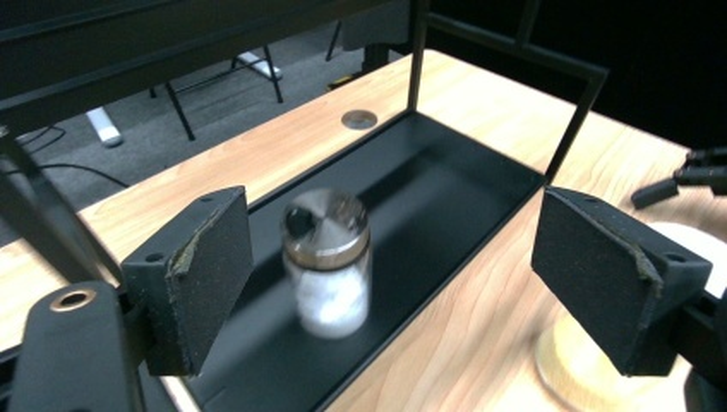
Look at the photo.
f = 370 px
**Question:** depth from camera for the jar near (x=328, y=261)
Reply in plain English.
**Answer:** It's about 208 millimeters away.

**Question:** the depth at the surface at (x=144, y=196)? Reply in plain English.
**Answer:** Its depth is about 378 millimeters.

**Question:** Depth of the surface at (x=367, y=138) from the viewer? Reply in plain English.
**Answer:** That's 446 millimeters.

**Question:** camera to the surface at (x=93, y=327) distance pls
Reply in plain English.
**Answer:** 56 millimeters or so.

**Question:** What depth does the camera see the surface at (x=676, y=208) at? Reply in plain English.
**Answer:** The surface at (x=676, y=208) sits about 382 millimeters away.

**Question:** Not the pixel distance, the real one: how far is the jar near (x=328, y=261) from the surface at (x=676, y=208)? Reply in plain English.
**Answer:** Around 386 millimeters.

